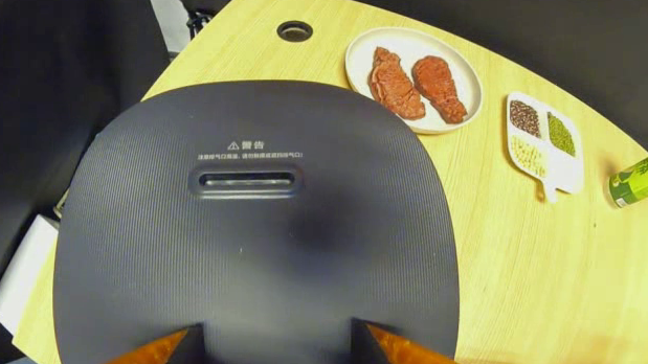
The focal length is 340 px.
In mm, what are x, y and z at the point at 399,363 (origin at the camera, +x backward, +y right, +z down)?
(-110, 32, 79)

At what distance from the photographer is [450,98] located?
1.460 feet

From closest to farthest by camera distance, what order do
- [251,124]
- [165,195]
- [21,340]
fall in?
[165,195]
[251,124]
[21,340]

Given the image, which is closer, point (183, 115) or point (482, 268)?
point (183, 115)

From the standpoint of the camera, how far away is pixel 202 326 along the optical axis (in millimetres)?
134

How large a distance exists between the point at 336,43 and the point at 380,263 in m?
0.439

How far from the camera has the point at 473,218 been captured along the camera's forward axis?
15.05 inches

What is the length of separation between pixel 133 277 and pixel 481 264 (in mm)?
362

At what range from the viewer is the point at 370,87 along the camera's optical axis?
0.452 m

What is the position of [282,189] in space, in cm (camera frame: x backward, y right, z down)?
(-16.5, -2.1, 0.4)

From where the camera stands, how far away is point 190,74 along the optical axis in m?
0.434

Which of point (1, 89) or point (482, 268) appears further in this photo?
point (1, 89)

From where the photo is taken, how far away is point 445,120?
43.7 centimetres

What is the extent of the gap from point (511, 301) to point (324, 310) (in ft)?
1.044

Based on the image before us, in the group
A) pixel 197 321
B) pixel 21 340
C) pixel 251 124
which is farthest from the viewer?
pixel 21 340

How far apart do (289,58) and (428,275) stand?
0.413 metres

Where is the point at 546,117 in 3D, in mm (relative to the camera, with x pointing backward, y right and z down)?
(-468, 383, -127)

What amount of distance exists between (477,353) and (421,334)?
25.0cm

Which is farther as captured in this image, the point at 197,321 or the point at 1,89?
the point at 1,89

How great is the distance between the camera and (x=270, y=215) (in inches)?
6.26

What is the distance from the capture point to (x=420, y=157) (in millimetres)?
185

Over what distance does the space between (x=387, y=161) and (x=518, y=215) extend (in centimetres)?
31.5

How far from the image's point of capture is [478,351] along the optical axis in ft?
1.018
